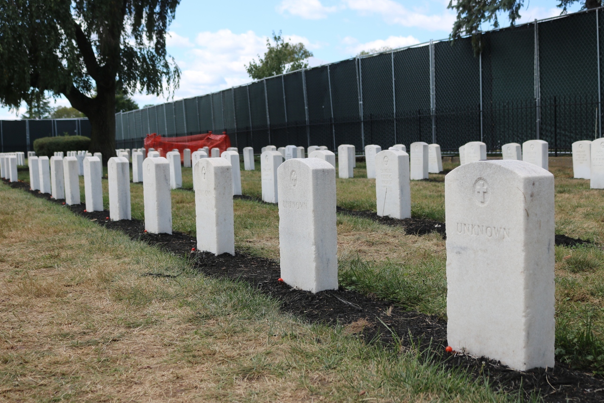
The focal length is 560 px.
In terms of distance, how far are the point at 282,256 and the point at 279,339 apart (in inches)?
62.0

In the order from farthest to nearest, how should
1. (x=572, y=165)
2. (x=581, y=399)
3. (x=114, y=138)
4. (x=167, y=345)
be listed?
(x=114, y=138) > (x=572, y=165) > (x=167, y=345) > (x=581, y=399)

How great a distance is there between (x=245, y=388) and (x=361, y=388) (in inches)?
25.8

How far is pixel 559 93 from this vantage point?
58.6 feet

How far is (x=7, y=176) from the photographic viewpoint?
72.0ft

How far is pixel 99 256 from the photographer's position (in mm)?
6699

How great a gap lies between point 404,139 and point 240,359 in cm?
1963

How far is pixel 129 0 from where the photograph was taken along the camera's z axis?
22.5m

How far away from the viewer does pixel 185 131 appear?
139ft

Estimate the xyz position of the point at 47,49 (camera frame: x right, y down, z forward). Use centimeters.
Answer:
(-928, -553, 2046)

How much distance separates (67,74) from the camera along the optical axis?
69.5 ft

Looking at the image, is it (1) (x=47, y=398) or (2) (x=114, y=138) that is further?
(2) (x=114, y=138)

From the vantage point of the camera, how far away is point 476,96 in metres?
20.0

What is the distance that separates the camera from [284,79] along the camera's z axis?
1158 inches

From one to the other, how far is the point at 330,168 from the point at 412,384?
2365 mm

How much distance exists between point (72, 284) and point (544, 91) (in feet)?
55.6

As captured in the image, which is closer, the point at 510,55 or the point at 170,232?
the point at 170,232

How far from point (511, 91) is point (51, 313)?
17786mm

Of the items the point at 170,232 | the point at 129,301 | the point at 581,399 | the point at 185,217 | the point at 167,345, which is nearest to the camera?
the point at 581,399

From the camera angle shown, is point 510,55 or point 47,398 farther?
point 510,55

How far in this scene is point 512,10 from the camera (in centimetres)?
1856

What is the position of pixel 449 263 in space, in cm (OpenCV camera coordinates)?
(94, 40, 358)

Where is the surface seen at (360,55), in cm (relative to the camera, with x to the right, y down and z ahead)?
(255, -633, 2442)
